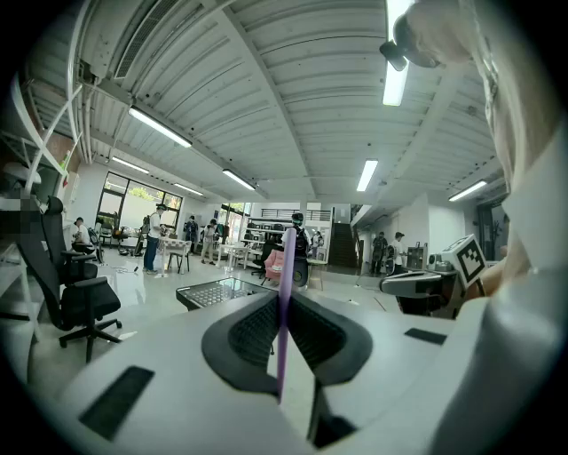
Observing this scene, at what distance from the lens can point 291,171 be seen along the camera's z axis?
334.8 centimetres

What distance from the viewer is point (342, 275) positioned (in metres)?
4.020

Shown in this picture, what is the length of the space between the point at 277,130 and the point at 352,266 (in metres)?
4.780

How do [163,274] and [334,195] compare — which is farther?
[334,195]

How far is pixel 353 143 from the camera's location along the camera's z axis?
6.600 ft

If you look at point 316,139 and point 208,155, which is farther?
point 208,155

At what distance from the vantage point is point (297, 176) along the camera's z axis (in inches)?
130.61

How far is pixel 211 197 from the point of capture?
513.4cm

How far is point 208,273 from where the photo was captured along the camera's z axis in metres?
3.343

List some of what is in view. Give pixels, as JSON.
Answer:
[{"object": "thin purple straw", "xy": [285, 311]}]

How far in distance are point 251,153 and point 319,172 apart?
1709 millimetres

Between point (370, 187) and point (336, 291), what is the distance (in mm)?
3062

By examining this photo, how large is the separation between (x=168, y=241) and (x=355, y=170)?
447.4 centimetres

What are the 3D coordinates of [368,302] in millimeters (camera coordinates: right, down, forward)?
(1818, 1630, 2388)

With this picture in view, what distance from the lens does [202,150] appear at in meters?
2.415

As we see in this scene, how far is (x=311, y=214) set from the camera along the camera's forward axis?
15.820 feet

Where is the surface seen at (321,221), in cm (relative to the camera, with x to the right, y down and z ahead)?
(133.8, -19.6, 470.5)

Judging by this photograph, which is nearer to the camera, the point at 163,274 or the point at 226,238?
the point at 163,274
